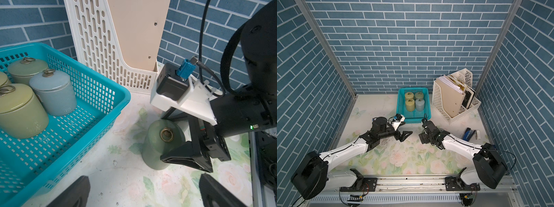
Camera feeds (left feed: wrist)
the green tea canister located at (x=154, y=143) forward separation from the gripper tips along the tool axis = 4.2 in
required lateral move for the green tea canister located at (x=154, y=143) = right
